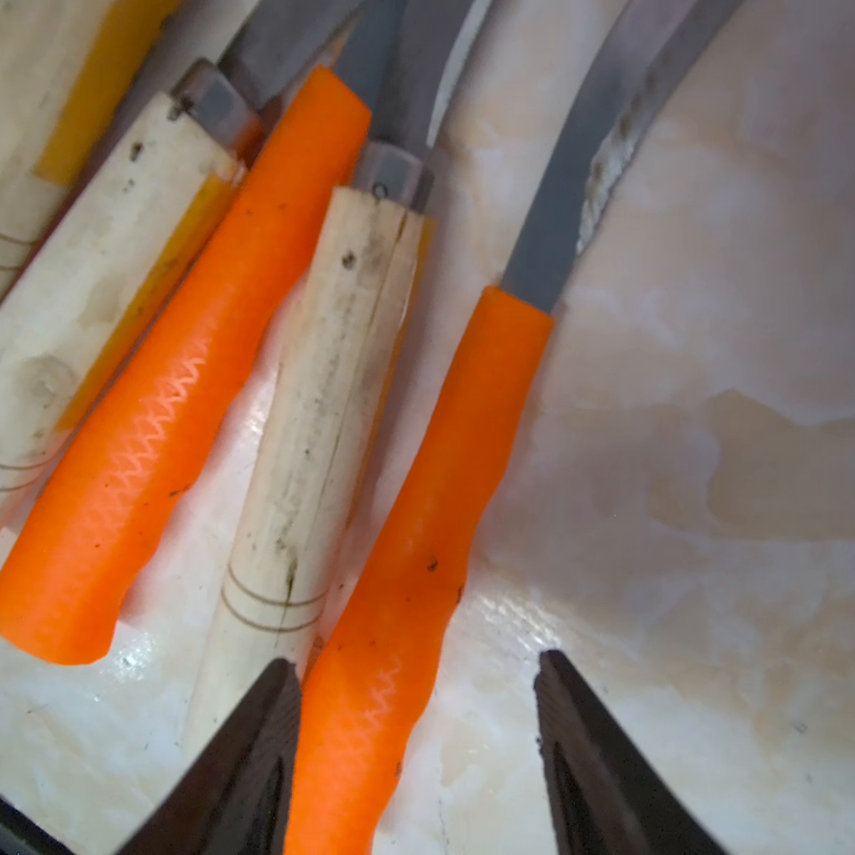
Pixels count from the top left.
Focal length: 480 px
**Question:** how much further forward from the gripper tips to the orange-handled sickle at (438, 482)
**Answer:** approximately 2.2 centimeters

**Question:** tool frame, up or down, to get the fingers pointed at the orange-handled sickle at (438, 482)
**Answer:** up

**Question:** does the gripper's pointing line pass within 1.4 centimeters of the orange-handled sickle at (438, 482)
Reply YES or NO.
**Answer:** NO

